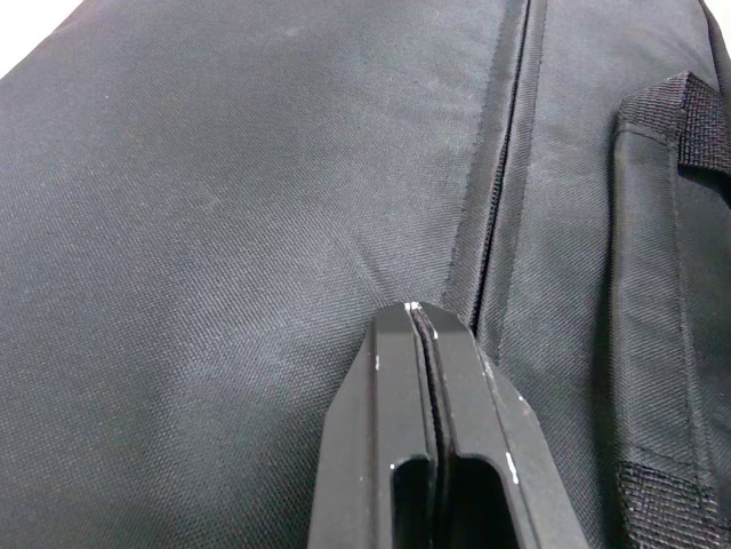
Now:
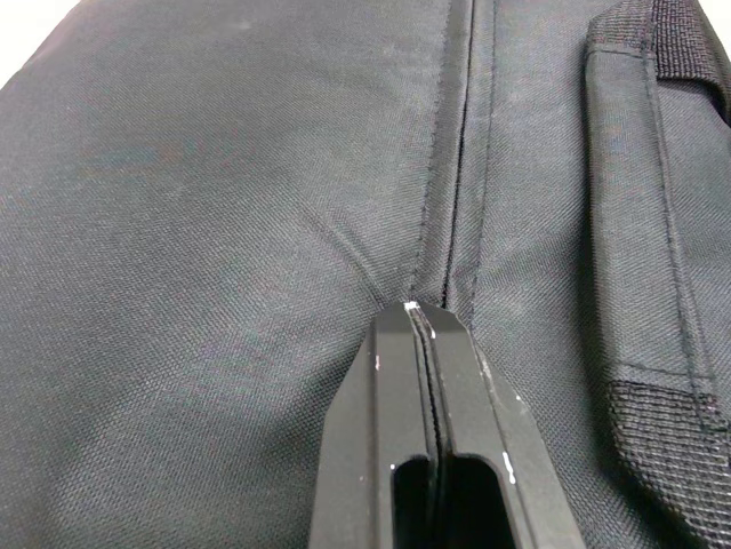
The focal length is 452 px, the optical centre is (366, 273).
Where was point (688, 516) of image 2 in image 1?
out of view
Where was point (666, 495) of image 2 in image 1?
out of view
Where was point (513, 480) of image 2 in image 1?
on the gripper
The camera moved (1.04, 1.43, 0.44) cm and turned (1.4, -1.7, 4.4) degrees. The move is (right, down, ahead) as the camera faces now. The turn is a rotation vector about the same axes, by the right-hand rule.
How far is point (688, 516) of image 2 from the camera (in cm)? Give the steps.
In image 1: out of view, so can't triangulate
Depth ~ 7.0 cm
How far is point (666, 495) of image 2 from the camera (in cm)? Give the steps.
In image 1: out of view, so can't triangulate
Depth ~ 7.2 cm
